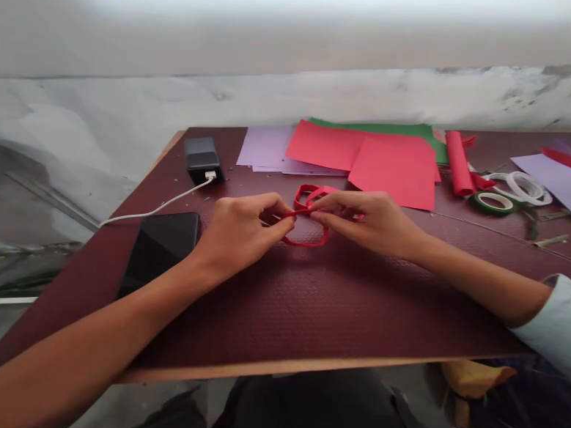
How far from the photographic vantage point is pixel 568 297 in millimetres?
193

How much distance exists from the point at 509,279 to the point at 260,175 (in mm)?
384

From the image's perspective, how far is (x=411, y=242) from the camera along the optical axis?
0.224 m

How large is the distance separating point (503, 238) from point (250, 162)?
1.482ft

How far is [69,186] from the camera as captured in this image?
819 mm

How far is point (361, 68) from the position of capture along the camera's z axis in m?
0.481

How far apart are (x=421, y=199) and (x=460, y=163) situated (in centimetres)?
15.0

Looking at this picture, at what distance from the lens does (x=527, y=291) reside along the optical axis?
20.0 centimetres

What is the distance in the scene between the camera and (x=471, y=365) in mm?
776

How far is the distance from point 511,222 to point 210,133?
0.644m

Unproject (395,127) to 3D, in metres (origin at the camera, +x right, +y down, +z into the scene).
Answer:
(0.287, -0.299, 0.571)

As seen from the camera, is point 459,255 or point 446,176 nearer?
point 459,255

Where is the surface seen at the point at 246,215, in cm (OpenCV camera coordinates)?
(-3.6, 0.1, 21.1)

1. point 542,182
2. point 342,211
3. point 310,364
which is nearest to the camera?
point 310,364

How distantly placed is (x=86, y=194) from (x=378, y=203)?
3.439 ft

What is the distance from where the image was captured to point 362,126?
0.585m

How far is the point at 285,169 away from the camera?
0.440 meters

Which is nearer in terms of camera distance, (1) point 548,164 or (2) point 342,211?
(2) point 342,211

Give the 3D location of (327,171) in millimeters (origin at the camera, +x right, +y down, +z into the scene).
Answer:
(82, -111, 435)

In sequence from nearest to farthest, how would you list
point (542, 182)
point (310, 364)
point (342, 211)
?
point (310, 364)
point (342, 211)
point (542, 182)

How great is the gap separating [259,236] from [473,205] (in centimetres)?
38.5

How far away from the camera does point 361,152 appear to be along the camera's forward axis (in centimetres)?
45.0

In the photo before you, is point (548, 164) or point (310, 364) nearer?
point (310, 364)
